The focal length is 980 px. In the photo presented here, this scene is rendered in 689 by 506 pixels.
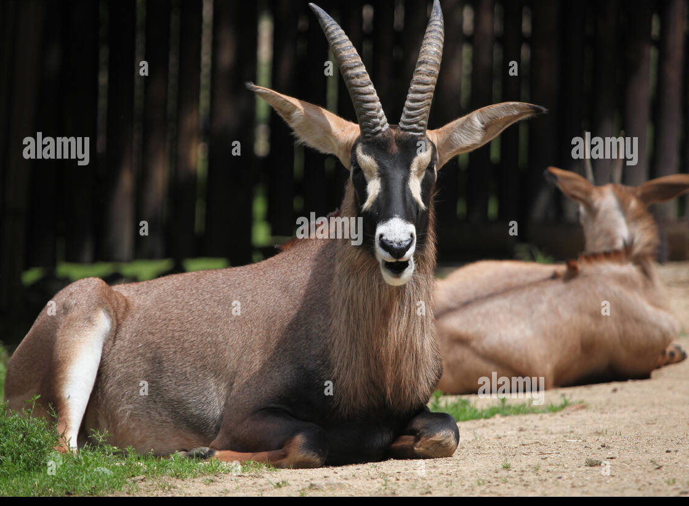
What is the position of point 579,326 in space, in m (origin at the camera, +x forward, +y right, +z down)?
(8.92, 2.12, 0.67)

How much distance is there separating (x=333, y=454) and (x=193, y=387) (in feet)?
3.72

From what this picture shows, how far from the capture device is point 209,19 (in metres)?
13.1

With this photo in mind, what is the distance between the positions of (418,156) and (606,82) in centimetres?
737

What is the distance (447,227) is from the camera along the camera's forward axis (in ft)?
38.7

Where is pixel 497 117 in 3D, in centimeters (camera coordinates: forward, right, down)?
(621, 96, -86)

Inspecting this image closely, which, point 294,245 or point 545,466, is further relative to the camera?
point 294,245

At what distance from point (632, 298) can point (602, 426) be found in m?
2.89

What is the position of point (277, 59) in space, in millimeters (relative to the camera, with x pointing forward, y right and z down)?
(11172, -762, -2201)

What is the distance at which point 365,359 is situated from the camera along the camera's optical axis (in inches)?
229

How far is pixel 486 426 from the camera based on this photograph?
705cm

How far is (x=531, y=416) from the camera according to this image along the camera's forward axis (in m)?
7.47

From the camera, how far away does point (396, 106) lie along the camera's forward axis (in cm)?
1145

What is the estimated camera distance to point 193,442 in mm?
6238

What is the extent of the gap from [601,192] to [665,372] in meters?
2.04

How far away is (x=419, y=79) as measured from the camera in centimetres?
594

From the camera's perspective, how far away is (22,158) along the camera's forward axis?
9.84m

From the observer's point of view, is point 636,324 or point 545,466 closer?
point 545,466

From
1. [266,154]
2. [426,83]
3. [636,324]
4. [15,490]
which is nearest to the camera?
[15,490]

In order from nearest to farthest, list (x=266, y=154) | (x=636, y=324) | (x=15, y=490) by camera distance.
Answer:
(x=15, y=490), (x=636, y=324), (x=266, y=154)

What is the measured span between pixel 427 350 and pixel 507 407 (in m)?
1.99

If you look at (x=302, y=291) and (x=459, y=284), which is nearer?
(x=302, y=291)

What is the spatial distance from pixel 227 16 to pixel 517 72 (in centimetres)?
363
